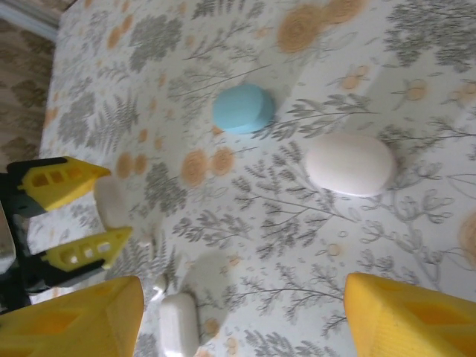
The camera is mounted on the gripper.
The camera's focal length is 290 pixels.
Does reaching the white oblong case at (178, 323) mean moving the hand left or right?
Should be left.
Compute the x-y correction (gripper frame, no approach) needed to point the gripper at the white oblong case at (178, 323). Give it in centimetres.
You'd move 5.9 centimetres left and 17.1 centimetres down.
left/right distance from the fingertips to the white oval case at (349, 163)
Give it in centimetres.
Something like 7.2 centimetres right.
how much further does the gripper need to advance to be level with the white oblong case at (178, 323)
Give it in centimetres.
Roughly 12.2 centimetres.
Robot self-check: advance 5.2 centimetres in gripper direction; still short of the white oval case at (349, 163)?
yep
